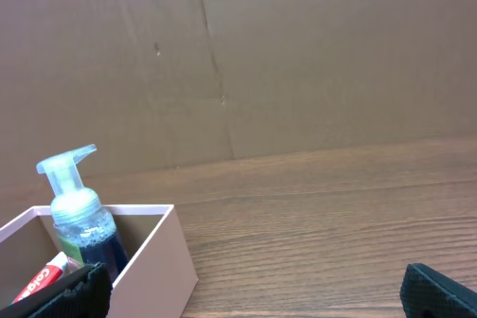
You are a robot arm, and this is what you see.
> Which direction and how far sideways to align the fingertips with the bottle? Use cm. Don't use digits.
fifteen centimetres left
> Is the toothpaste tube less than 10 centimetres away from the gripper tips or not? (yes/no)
no
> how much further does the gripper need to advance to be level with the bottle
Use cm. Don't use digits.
sixteen centimetres
